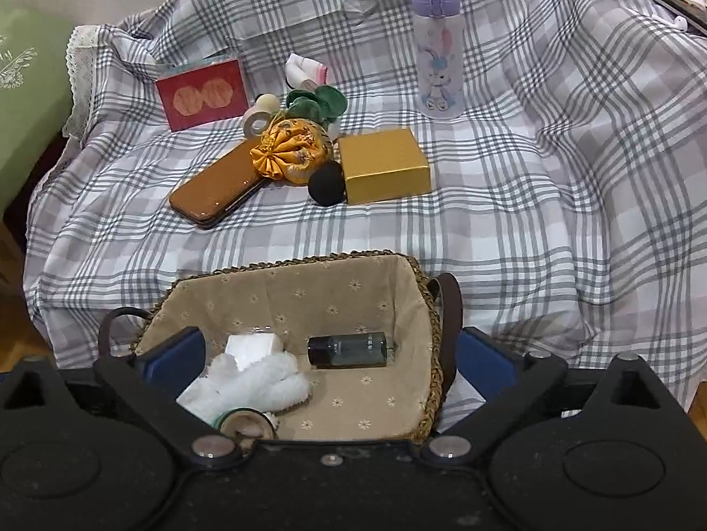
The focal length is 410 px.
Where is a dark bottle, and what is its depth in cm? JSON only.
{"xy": [348, 352], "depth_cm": 34.2}
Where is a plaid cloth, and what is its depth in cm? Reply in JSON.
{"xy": [540, 199], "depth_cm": 34.4}
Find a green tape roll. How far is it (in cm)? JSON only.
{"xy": [241, 422], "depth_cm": 28.0}
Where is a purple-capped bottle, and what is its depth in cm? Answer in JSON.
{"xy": [436, 49], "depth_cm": 45.1}
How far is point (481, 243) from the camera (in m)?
0.35
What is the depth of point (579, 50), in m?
0.34
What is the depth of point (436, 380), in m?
0.22
